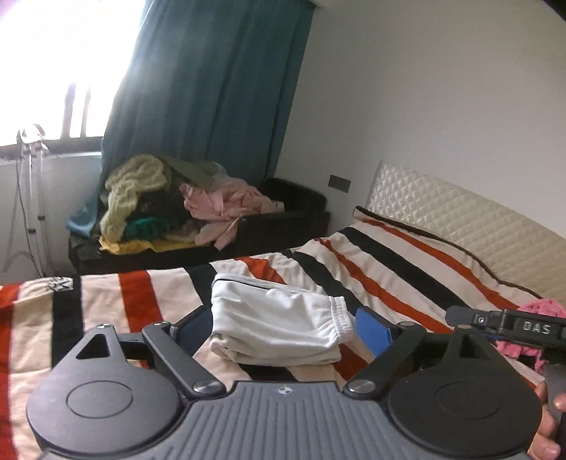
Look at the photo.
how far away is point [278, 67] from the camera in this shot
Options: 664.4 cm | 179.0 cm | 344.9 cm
179.0 cm
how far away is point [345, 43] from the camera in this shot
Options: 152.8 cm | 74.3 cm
152.8 cm
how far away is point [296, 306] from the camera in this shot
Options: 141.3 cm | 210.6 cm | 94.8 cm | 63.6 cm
63.6 cm
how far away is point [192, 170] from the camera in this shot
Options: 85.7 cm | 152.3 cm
152.3 cm
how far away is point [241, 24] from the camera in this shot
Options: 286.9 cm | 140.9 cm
140.9 cm
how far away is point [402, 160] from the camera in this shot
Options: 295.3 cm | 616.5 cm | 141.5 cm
141.5 cm
